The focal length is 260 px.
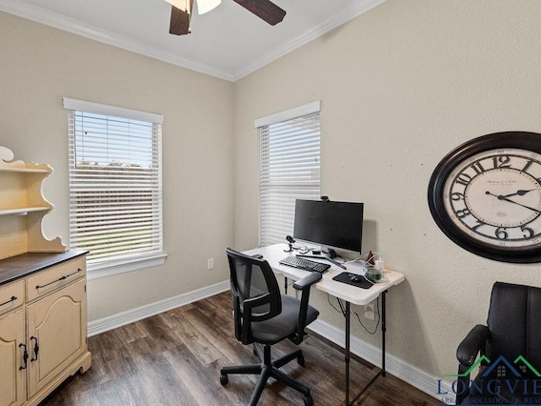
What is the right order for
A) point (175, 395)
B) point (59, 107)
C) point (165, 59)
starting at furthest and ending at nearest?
point (165, 59) → point (59, 107) → point (175, 395)

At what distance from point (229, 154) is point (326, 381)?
8.59ft

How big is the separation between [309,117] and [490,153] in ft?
4.75

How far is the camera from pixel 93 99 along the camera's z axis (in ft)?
7.62

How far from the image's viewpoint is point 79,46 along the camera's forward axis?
2.24 m

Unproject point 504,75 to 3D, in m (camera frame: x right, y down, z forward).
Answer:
(1.31, -0.71, 1.48)

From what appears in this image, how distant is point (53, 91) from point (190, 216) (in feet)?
5.60

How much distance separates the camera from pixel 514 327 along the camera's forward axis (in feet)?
4.37

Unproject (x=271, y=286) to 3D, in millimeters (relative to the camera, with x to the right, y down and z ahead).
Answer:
(5, 503, 1548)

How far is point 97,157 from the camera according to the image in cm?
237

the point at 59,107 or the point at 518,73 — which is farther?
the point at 59,107

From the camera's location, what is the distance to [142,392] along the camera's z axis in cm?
173

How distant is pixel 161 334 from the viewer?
2400 millimetres

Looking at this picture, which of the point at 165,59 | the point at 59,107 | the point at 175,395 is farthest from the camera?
the point at 165,59

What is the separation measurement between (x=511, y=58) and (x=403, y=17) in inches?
29.6

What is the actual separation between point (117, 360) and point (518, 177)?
9.88 ft

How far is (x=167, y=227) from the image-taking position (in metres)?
2.85

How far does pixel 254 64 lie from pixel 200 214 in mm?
1894

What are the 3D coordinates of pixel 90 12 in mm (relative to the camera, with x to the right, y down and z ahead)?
(-1500, -1584, 2081)

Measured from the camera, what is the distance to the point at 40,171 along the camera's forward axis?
1.83 metres

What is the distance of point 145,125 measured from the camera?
2661 millimetres

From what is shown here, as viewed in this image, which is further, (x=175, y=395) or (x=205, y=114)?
(x=205, y=114)

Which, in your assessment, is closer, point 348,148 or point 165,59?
point 348,148
